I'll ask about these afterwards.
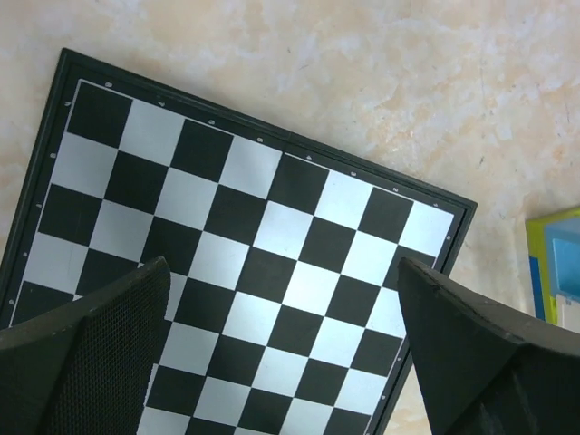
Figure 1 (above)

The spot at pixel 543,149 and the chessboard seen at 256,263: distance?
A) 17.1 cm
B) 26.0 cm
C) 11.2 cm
B
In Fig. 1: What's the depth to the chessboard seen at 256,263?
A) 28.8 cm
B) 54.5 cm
A
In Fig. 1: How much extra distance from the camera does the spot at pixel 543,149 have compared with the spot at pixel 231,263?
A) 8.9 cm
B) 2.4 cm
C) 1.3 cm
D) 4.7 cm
D
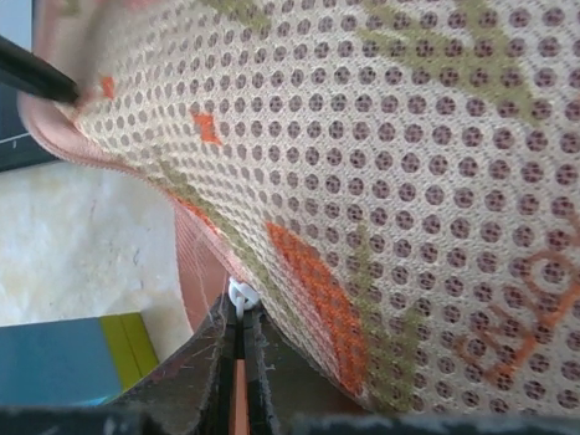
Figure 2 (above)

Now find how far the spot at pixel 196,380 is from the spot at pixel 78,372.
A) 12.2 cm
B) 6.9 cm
A
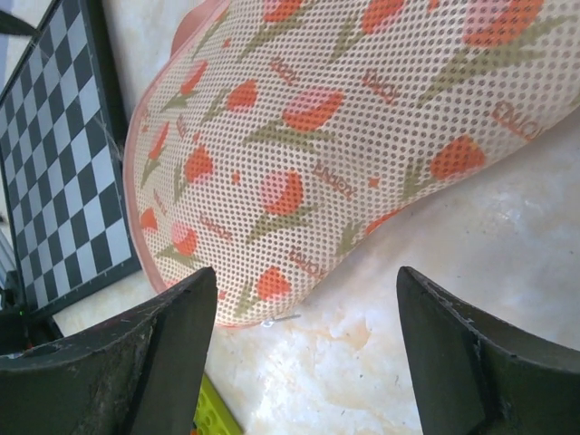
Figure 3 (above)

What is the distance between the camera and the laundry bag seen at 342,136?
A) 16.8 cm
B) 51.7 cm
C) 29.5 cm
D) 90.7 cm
A
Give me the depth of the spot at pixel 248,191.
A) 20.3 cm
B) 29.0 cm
A
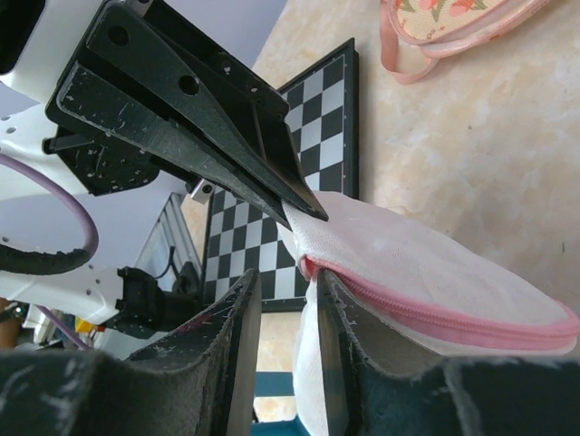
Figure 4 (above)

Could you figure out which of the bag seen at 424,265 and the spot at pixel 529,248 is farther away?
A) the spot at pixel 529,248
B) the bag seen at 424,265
A
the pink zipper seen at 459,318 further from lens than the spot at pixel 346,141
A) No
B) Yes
A
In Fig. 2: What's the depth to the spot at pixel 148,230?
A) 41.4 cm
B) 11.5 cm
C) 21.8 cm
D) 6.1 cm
C
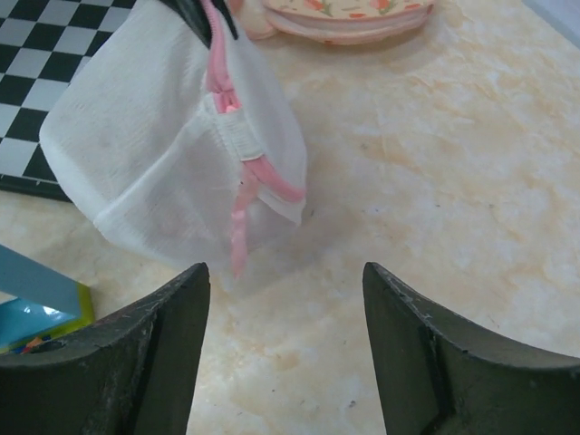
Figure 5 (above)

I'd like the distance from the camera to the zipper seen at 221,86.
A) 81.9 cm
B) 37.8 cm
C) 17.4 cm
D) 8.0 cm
C
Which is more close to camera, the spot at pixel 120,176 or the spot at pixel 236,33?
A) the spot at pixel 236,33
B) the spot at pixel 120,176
A
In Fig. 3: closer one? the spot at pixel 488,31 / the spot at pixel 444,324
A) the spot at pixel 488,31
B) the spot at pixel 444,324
B
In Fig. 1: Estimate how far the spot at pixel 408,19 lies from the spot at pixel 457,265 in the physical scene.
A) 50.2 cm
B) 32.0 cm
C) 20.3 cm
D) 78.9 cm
C
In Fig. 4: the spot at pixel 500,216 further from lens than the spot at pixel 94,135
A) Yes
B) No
A
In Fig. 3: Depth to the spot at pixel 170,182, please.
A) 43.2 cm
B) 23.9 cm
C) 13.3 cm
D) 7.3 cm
B
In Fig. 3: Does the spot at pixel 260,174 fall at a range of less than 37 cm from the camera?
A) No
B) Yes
B
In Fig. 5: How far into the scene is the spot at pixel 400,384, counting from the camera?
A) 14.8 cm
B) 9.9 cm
B
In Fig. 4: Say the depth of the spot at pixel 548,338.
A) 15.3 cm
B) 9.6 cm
A
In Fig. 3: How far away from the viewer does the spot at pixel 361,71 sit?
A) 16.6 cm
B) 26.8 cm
A
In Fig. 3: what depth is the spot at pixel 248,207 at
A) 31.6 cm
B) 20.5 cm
B
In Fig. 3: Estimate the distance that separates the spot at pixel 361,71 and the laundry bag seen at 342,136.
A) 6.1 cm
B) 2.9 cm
B
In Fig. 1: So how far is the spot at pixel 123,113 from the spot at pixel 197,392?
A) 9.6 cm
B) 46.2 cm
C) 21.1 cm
C
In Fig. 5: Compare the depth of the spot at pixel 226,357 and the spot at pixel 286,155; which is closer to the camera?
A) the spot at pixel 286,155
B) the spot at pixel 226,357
A
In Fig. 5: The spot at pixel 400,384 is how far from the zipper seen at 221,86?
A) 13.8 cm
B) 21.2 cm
A
